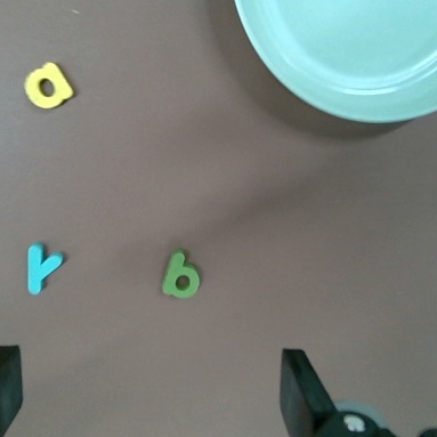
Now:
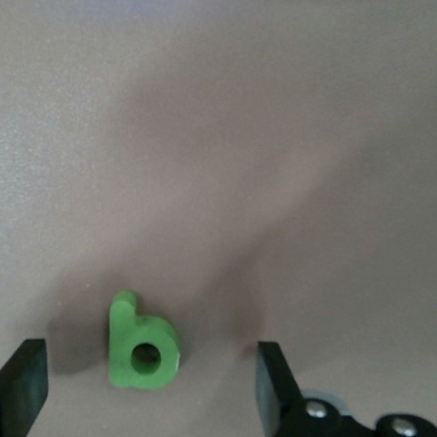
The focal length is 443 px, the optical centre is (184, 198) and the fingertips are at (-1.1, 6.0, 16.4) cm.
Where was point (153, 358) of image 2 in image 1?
[186, 283]
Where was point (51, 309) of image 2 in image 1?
[141, 249]
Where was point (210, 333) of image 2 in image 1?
[216, 276]
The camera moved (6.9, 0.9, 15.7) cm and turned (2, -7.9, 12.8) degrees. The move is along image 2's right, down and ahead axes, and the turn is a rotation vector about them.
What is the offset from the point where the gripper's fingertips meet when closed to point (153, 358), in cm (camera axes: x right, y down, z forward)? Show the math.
In image 1: (186, 283)
Lens distortion: small
Without the rotation = (186, 283) rotated by (-2, 7.9, -12.8) degrees = (268, 291)
Shift in x = 268 - 153 = 115 px
Pixels from centre = 268 - 184 = 84 px
Depth = (focal length · move right - pixels from centre · move ahead) / shift = (443 · 6.9 - 84 · 15.7) / 115 = (3056.7 - 1318.8) / 115 = 1737.9 / 115 = 15.1 cm
Right of the camera = (x - centre x) · depth / focal length = (153 - 184) · 15.1 / 443 = -1.1 cm
Down from the camera = (y - centre y) · depth / focal length = (358 - 198) · 15.1 / 443 = 5.5 cm
From the fingertips = (right, down, depth) - fingertips = (-1.1, 5.5, 15.1) - (-1.1, 6.0, 16.4) = (0.0, -0.5, -1.3) cm
Would the fingertips close on that exact spot? yes
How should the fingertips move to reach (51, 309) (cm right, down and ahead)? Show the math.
In image 1: (141, 249)
Lens distortion: small
Without the rotation = (141, 249) rotated by (-2, 7.9, -12.8) degrees = (216, 266)
Shift in x = 216 - 51 = 165 px
Pixels from centre = 216 - 184 = 32 px
Depth = (focal length · move right - pixels from centre · move ahead) / shift = (443 · 6.9 - 32 · 15.7) / 165 = (3056.7 - 502.4) / 165 = 2554.3 / 165 = 15.5 cm
Right of the camera = (x - centre x) · depth / focal length = (51 - 184) · 15.5 / 443 = -4.7 cm
Down from the camera = (y - centre y) · depth / focal length = (309 - 198) · 15.5 / 443 = 3.9 cm
From the fingertips = (right, down, depth) - fingertips = (-4.7, 3.9, 15.5) - (-1.1, 6.0, 16.4) = (-3.6, -2.1, -0.9) cm
Would the fingertips close on that exact spot? no
